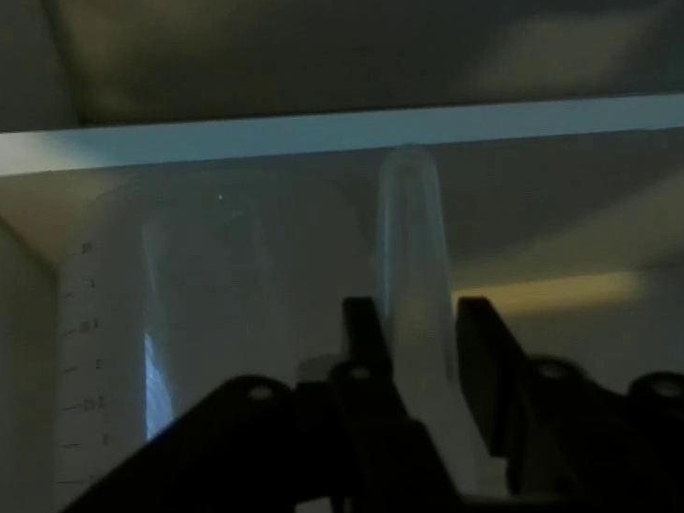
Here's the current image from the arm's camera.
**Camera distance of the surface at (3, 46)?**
27.5 cm

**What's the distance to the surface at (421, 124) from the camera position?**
23.3 cm

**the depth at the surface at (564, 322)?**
66.0 cm

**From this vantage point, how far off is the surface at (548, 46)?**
58.8 cm

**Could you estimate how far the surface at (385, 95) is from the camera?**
63.2 cm

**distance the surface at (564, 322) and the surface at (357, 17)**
34.8 cm

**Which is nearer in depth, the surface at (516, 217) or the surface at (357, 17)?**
the surface at (516, 217)

